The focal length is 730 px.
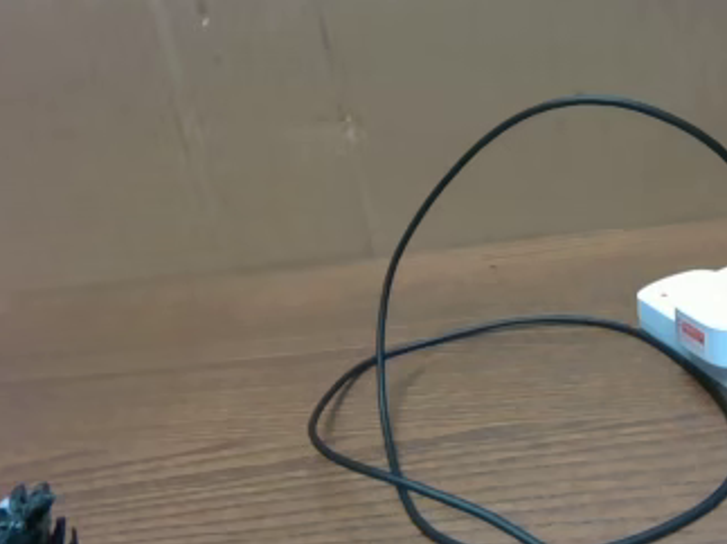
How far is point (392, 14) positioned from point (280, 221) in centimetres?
21.1

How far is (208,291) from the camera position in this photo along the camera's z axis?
68.0 cm

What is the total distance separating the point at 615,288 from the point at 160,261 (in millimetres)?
433

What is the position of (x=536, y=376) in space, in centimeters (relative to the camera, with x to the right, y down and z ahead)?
(10.6, 6.4, 43.8)

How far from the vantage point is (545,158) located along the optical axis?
1.966 ft

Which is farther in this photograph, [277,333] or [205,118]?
[205,118]

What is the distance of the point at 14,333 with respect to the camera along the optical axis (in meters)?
0.687

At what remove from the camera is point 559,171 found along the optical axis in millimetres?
602

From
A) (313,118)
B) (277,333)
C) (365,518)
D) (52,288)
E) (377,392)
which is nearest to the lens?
(365,518)

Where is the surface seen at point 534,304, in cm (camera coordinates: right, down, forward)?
(12.5, 2.4, 52.1)

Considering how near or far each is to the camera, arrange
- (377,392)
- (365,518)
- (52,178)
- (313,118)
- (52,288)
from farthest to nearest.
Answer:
(52,288) > (52,178) > (313,118) > (377,392) > (365,518)

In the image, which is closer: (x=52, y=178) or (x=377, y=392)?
(x=377, y=392)

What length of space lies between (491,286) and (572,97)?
0.157 metres

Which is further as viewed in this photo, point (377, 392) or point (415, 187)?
point (415, 187)

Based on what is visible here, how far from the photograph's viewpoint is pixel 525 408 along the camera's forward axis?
16.28 inches

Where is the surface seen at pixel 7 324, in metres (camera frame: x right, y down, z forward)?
(-0.328, 0.049, 0.714)

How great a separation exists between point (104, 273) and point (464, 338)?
0.409m

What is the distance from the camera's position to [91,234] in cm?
73.2

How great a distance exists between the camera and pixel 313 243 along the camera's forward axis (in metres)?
0.682

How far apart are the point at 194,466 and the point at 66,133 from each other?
0.388 m

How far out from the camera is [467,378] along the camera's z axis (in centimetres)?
45.4

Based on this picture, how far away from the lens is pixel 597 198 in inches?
23.75

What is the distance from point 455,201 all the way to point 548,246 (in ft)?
0.293
